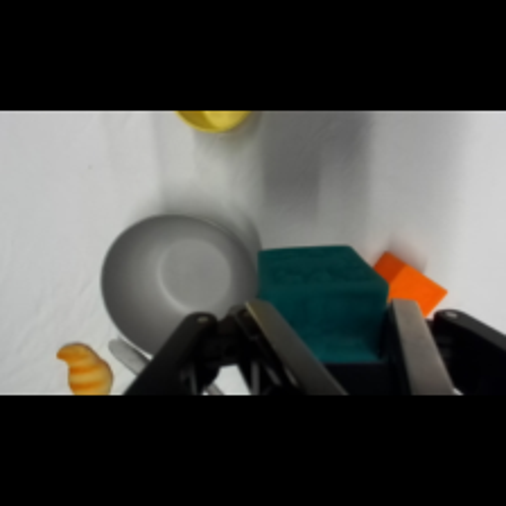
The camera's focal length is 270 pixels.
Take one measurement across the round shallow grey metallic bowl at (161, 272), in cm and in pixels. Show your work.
Actual span ≈ 16.5 cm
Edge pixels: (109, 308), (237, 240)
Span in pixels = √((237 - 109)² + (308 - 240)²) = 145 px
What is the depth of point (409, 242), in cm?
32.6
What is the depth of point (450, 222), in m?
0.32
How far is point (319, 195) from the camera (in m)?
0.32
